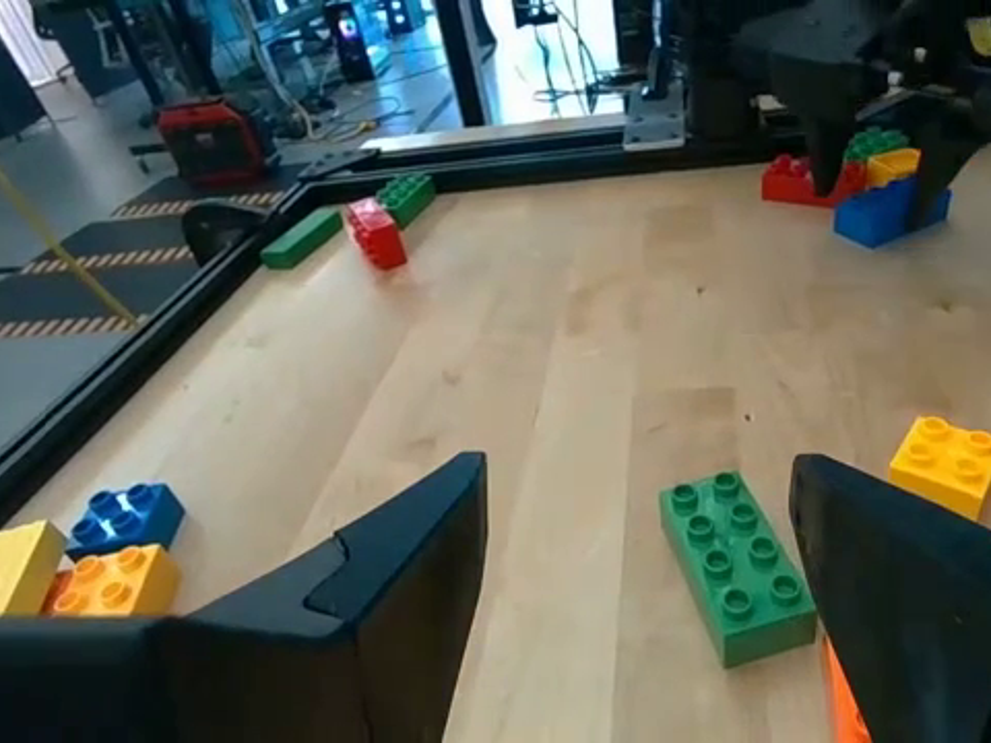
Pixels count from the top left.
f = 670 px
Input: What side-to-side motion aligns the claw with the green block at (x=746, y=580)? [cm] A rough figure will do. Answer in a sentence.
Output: Measured sideways from the fingers, the position of the green block at (x=746, y=580) is 4 centimetres right.
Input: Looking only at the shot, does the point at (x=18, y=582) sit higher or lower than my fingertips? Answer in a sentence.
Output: The point at (x=18, y=582) is lower in the shot.
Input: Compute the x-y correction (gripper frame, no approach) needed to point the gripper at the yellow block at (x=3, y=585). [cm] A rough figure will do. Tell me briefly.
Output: The gripper should go 22 centimetres left and 10 centimetres down.
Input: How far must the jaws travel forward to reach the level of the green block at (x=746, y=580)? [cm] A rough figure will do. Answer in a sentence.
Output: Measured along the approach axis, the fingertips are short of the green block at (x=746, y=580) by 9 centimetres.
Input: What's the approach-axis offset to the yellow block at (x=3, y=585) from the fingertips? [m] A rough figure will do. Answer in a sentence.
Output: For the fingertips to be even with the yellow block at (x=3, y=585), the arm must advance 0.10 metres.
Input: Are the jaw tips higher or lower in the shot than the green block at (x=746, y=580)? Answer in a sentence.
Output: In the shot, the jaw tips appear higher than the green block at (x=746, y=580).
